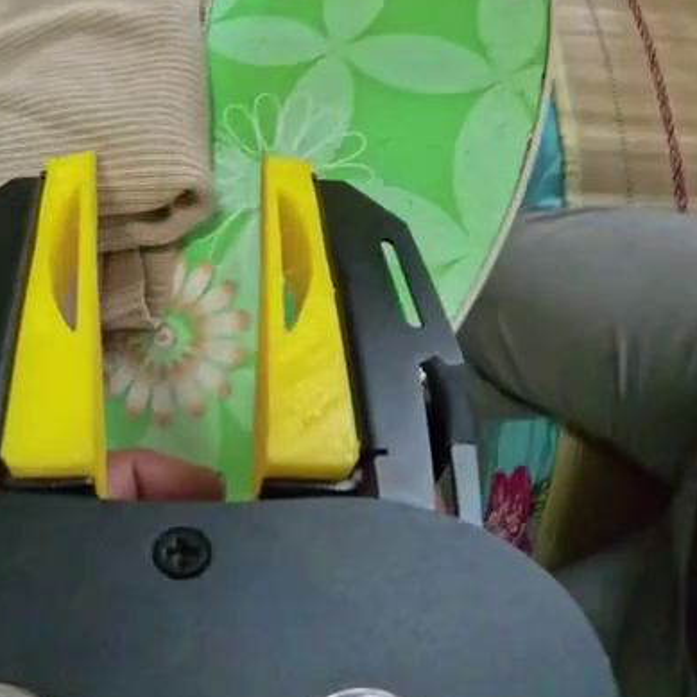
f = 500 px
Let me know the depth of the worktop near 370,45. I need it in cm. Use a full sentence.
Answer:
The distance between the lens and the worktop near 370,45 is 21.1cm.
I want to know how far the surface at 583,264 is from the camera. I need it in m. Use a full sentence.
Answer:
The range from the camera to the surface at 583,264 is 0.451m.
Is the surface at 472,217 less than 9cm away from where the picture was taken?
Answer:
no
